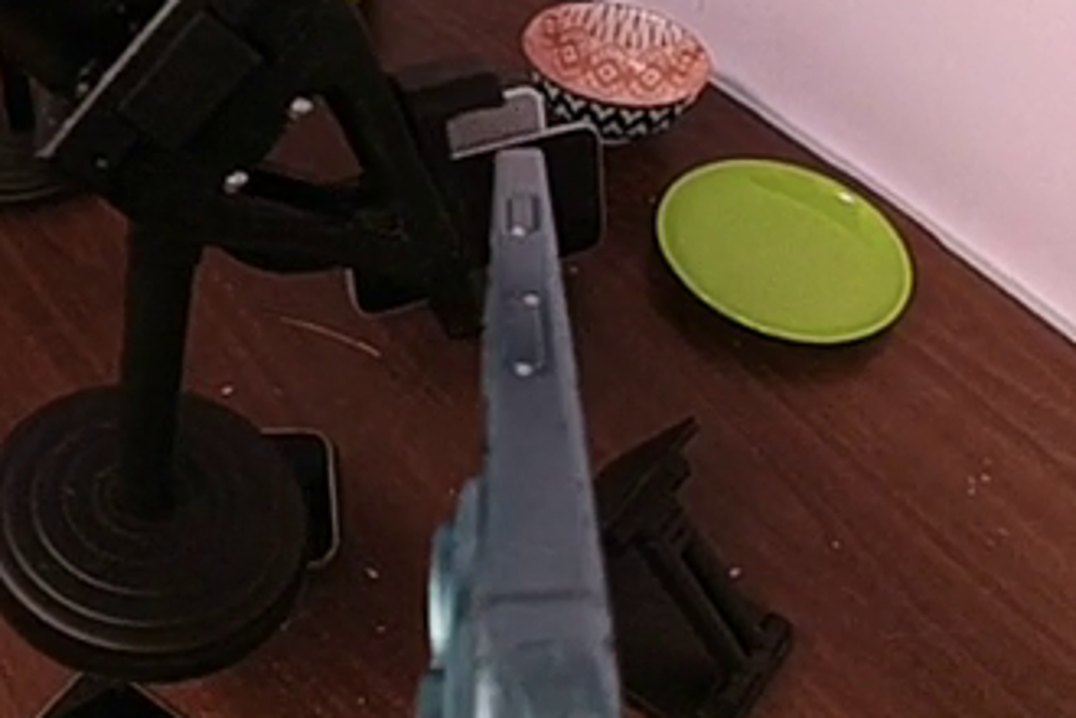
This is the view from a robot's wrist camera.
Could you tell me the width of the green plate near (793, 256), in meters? around 0.149 meters
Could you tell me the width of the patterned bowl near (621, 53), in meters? around 0.113 meters
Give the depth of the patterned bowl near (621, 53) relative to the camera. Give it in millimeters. around 728 millimeters
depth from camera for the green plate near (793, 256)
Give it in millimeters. around 633 millimeters
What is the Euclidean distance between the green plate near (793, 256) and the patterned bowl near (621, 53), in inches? around 7.4 inches
